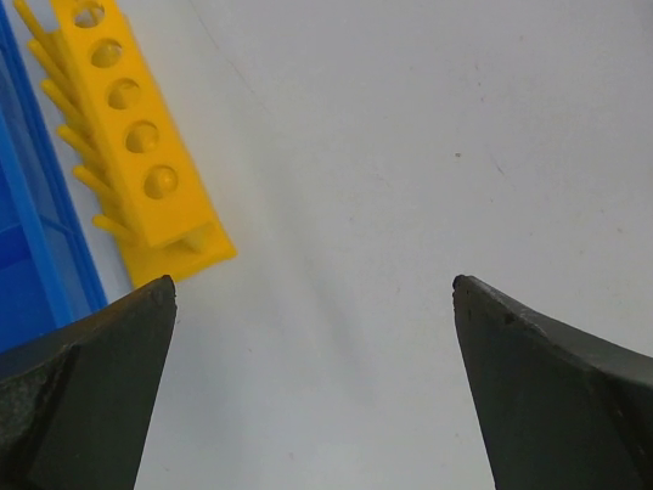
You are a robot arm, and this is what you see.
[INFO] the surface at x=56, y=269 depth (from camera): 26.8 centimeters
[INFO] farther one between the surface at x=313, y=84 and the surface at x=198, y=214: the surface at x=313, y=84
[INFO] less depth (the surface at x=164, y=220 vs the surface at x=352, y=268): the surface at x=164, y=220
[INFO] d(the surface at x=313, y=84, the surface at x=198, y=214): 18.2 centimeters
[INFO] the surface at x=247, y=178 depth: 37.3 centimeters
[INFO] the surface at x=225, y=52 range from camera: 39.6 centimeters
